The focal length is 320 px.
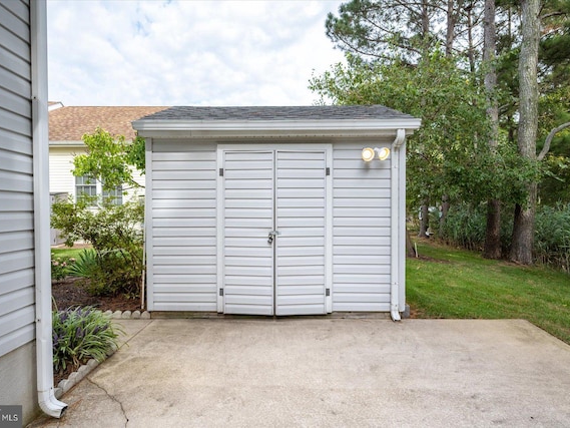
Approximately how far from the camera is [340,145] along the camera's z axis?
3.70 metres

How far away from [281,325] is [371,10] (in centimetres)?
1007

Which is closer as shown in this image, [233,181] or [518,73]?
[233,181]

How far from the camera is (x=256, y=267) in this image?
3621 mm

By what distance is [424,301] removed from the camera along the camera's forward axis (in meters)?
4.40

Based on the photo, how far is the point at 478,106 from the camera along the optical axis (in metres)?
6.84

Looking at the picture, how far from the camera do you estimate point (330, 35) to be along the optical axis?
10.1 metres

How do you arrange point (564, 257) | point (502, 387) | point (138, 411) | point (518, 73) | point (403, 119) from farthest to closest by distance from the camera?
1. point (518, 73)
2. point (564, 257)
3. point (403, 119)
4. point (502, 387)
5. point (138, 411)

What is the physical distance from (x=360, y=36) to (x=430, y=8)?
235 cm

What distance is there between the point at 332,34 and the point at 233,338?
994 cm

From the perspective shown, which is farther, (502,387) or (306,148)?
(306,148)

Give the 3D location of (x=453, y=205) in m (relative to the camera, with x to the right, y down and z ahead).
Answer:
(6.37, -0.30, 12.24)

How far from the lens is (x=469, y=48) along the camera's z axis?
10.2 metres

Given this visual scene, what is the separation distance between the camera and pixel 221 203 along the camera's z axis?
3.62 m

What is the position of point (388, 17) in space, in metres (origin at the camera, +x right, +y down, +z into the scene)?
(3.17, -6.06, 9.88)

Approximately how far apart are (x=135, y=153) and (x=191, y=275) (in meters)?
2.93

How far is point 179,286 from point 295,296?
1.35 metres

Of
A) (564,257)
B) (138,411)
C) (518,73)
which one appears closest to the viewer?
(138,411)

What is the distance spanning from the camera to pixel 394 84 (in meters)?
7.06

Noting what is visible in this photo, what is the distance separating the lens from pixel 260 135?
3.53 metres

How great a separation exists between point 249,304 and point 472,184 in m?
5.70

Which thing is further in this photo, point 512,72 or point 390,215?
point 512,72

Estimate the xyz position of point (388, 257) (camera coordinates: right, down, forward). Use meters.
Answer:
(1.20, 0.50, 3.74)
